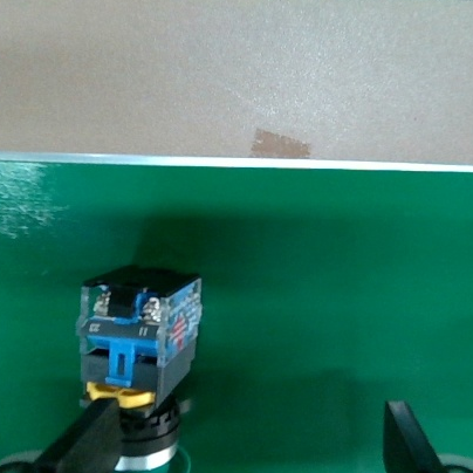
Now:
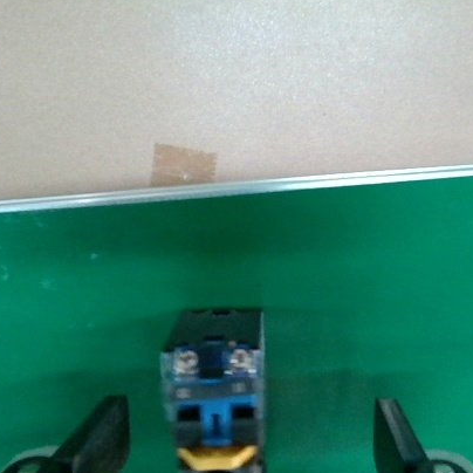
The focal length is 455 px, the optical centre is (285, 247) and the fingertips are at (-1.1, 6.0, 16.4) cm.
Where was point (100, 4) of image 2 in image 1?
out of view
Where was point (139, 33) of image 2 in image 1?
[257, 27]
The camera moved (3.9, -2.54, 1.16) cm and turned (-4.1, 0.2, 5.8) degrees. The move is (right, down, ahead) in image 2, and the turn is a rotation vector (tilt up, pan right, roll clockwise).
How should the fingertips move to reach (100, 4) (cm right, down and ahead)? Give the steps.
Same point in image 1: out of view, so can't triangulate
Depth by eye: about 19.5 cm
Right of the camera: about -8.0 cm
Down from the camera: about -10.6 cm
Offset = (right, down, depth) - fingertips = (-8.0, -10.6, 19.5) - (-1.1, 6.0, 16.4) = (-6.9, -16.6, 3.1) cm
Is that point where the fingertips would close? no
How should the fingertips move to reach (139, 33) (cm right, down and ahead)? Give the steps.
Same point in image 1: (257, 27)
Lens distortion: small
Corrected for the turn = (257, 27) rotated by (4.1, -0.2, -5.8) degrees = (230, -10)
Parallax in x = 230 - 139 = 91 px
Pixels from centre = 230 - 285 = -55 px
Depth = (focal length * move right - pixels from centre * move ahead) / parallax = (455 * 3.9 - (-55) * 1.16) / 91 = (1774.5 - (-63.8)) / 91 = 1838.3 / 91 = 20.2 cm
Right of the camera: about -6.5 cm
Down from the camera: about -9.6 cm
Offset = (right, down, depth) - fingertips = (-6.5, -9.6, 20.2) - (-1.1, 6.0, 16.4) = (-5.4, -15.6, 3.8) cm
Is that point where the fingertips would close? no
